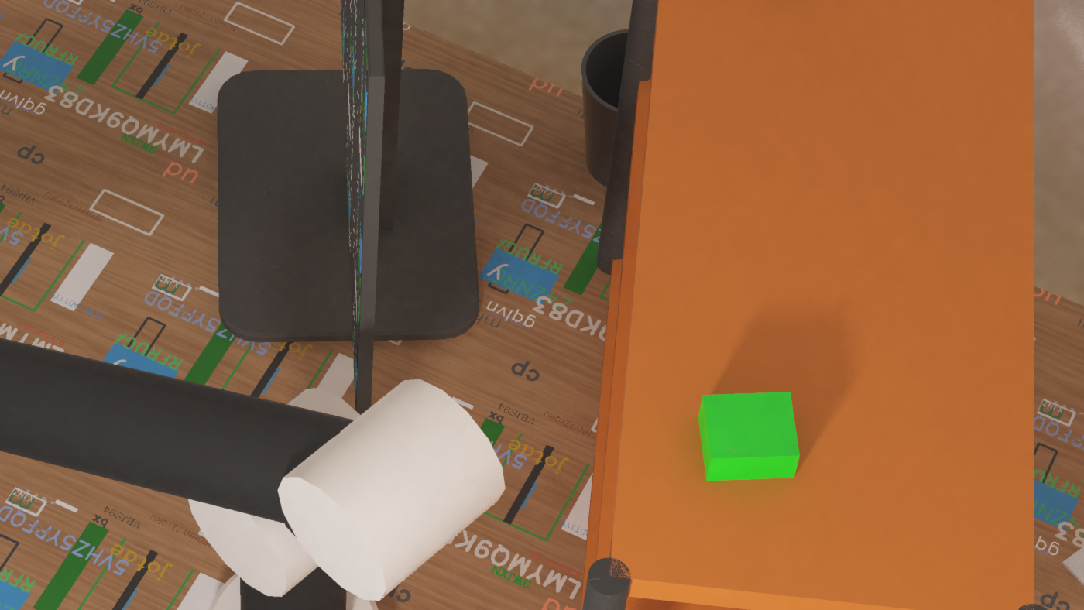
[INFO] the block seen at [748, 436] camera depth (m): 1.57
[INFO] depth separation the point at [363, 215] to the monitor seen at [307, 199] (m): 0.43
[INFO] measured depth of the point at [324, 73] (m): 2.20
